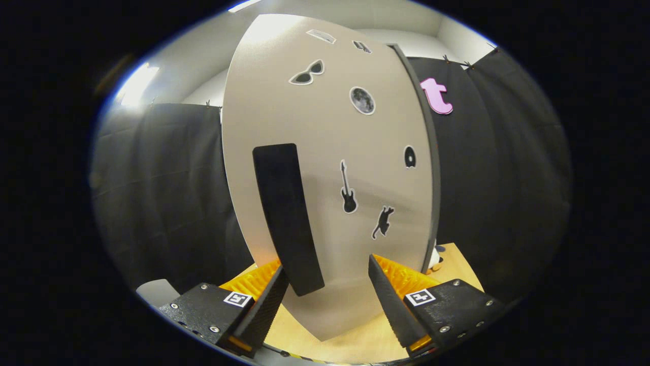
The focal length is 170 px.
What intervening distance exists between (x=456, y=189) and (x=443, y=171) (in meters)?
0.14

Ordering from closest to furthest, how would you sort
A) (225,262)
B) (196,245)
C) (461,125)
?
(461,125), (196,245), (225,262)

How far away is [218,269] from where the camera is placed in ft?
2.69

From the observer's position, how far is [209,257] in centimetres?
80.3

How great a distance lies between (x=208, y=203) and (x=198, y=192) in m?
0.11

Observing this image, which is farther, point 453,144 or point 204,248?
point 204,248

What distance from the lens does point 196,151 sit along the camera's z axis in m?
0.82

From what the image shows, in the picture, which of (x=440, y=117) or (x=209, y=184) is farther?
(x=209, y=184)

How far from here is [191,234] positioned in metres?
0.74

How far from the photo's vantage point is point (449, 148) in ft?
2.18

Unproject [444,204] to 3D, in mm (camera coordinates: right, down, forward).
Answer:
(612, 87, 727)

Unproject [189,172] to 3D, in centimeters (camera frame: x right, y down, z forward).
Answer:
(-88.7, -12.9, 77.7)

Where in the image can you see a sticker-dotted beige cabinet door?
(325,168)

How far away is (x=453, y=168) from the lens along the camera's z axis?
2.224 feet

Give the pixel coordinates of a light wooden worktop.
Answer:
[459, 264]

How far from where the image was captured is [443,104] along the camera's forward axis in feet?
2.04

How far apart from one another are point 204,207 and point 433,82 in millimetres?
1641

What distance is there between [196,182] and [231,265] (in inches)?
26.96

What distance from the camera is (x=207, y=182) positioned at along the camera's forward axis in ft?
2.89
